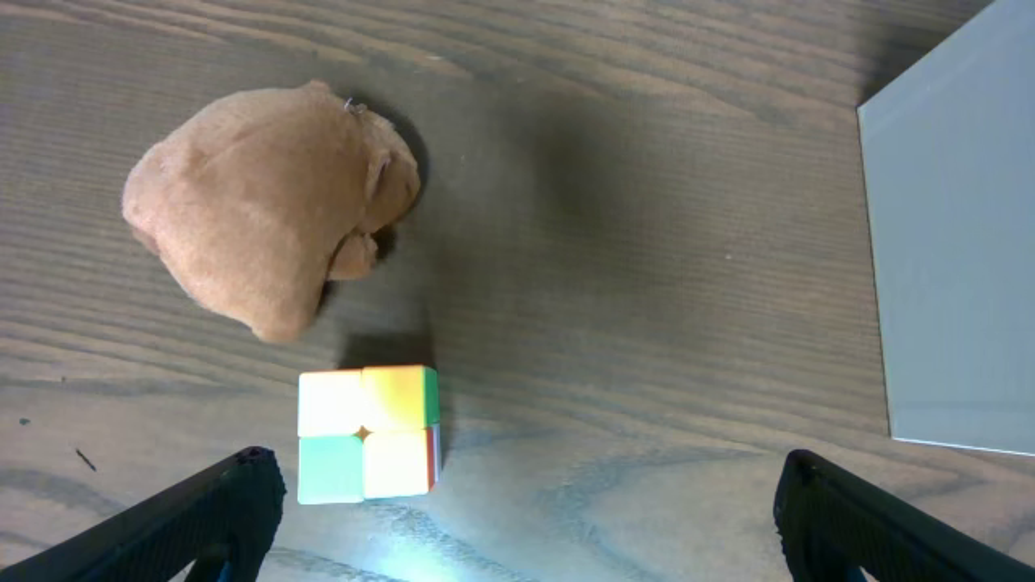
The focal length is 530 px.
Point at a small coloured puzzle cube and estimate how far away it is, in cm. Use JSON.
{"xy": [367, 409], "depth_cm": 20.3}
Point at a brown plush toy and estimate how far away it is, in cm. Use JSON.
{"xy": [264, 193], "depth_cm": 18.6}
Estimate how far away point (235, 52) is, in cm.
28.4
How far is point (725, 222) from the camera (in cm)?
28.0
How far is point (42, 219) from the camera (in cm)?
26.1
